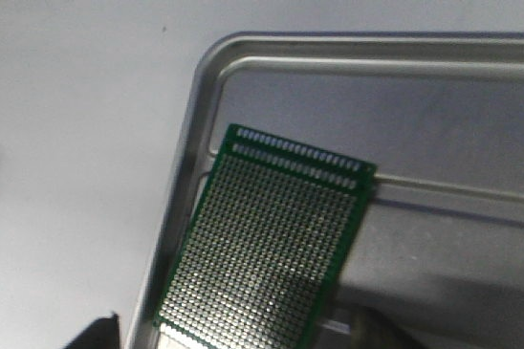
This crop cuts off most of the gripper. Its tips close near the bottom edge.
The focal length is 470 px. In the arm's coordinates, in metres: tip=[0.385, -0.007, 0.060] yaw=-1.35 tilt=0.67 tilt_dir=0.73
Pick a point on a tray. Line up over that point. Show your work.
Tray: pixel (435, 109)
Going straight down, the gripper lands at: (294, 337)
Gap right in the picture ≈ 0.054 m
Gap up in the picture ≈ 0.075 m
Picture right, in the arm's axes = (cos(yaw), sin(yaw)) = (cos(-1.35), sin(-1.35)) = (0.219, -0.976)
Picture up, in the arm's axes = (-sin(yaw), cos(yaw)) = (0.976, 0.219)
Move = gap right * picture right + gap up * picture up = 0.054 * (0.219, -0.976) + 0.075 * (0.976, 0.219) = (0.085, -0.036) m
Goal = tip + move = (0.385, -0.007) + (0.085, -0.036) = (0.470, -0.043) m
Length of the move = sqrt(0.085^2 + (-0.036)^2) = 0.092 m
Lined up before the move (within 0.02 m)? 0.092 >= 0.02, so no
